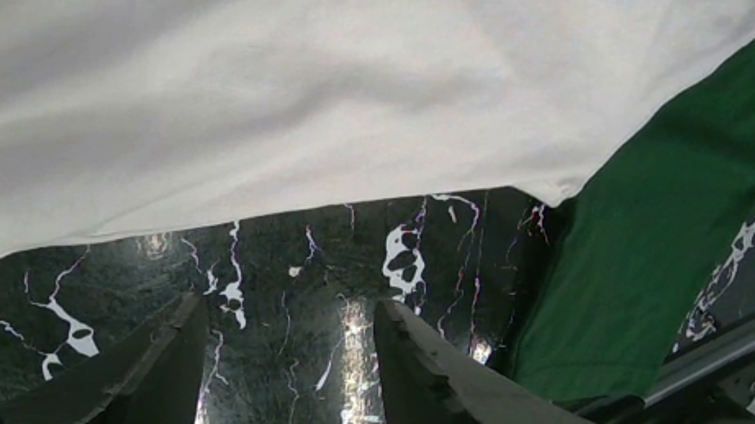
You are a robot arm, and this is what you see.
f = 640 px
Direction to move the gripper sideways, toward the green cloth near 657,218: right.
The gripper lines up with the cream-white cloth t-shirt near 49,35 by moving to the left.
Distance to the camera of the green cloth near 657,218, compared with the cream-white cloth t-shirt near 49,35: farther.
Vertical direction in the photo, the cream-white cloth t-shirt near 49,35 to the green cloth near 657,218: down.
